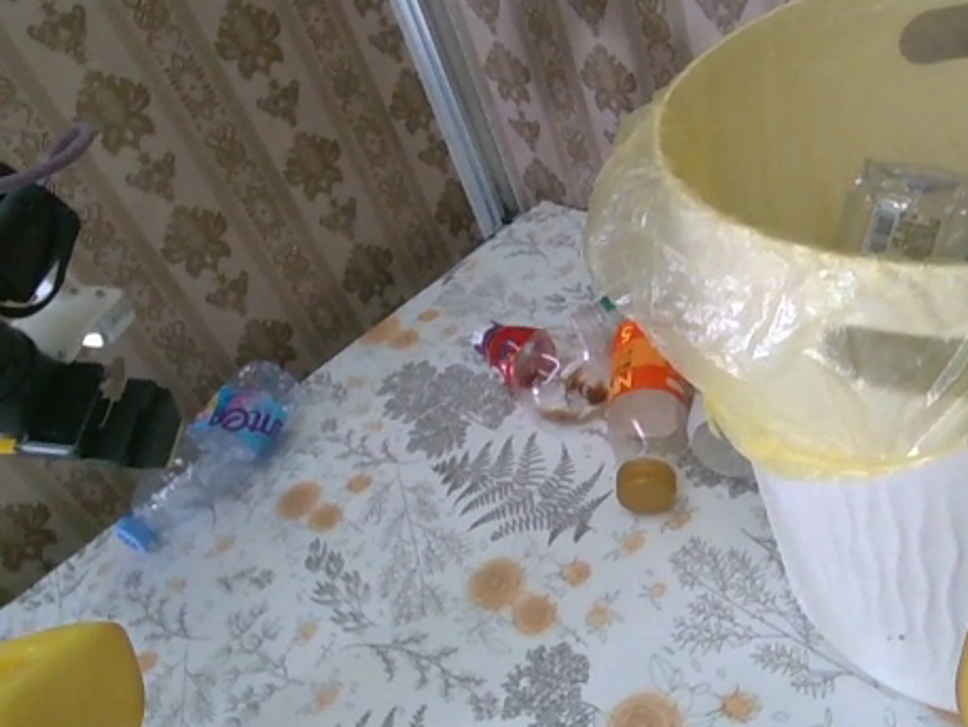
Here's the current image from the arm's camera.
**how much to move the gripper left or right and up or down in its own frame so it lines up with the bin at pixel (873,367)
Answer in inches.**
right 4.2 inches, down 1.8 inches

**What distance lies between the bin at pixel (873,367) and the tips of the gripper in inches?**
roughly 7.9 inches

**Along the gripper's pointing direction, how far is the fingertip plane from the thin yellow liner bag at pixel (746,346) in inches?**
roughly 7.3 inches

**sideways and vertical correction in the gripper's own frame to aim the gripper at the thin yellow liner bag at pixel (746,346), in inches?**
right 2.8 inches, down 1.9 inches

